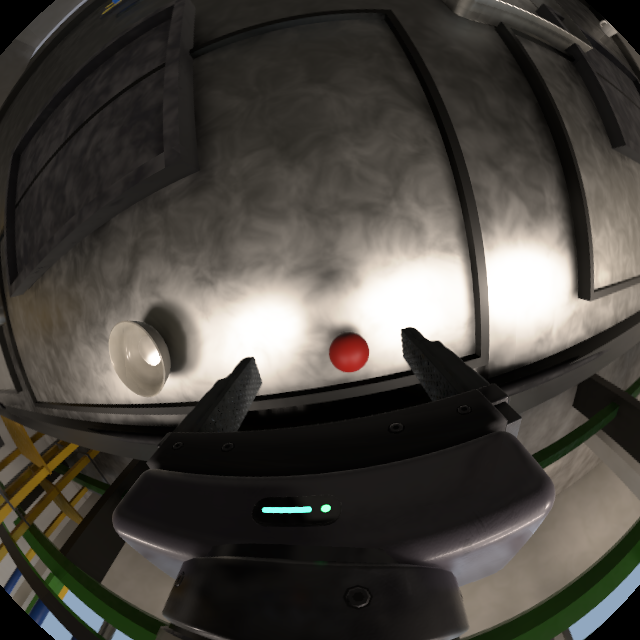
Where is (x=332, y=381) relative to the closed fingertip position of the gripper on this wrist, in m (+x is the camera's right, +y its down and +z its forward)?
(0.011, 0.057, 0.157)

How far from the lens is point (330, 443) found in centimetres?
6.2

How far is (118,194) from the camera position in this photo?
9.29 inches

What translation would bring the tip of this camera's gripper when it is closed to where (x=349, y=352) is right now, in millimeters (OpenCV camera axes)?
(27, 8, 96)

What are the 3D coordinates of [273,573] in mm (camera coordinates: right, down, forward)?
(-7, 36, 22)

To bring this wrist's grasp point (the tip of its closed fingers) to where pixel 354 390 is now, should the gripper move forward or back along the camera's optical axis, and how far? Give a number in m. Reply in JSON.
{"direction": "forward", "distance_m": 0.140}

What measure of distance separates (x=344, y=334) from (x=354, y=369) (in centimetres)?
4.3

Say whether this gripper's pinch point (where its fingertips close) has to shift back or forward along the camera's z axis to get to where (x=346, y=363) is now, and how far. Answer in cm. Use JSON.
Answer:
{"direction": "forward", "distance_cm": 9.8}

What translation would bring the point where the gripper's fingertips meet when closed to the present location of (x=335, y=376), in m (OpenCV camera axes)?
(0.015, 0.050, 0.155)

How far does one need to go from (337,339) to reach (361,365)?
42mm

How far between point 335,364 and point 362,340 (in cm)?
4.2

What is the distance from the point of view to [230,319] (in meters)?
0.325

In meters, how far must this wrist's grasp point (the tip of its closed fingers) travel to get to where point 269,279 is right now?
0.165

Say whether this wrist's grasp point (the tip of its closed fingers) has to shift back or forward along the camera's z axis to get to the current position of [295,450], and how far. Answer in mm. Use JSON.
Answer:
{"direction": "back", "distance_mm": 122}

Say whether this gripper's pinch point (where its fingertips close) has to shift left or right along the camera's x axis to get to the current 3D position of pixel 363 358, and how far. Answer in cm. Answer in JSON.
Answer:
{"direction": "right", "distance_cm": 4.4}

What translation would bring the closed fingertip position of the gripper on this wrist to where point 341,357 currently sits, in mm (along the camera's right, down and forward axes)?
(18, 14, 98)

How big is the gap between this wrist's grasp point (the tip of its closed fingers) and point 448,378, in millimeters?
100

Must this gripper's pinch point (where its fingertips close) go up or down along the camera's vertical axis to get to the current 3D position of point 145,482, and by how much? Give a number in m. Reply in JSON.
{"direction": "down", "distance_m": 0.019}

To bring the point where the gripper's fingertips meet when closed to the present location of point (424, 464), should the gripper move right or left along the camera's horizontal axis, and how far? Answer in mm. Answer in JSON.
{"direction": "right", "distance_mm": 17}

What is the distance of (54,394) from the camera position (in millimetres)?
412
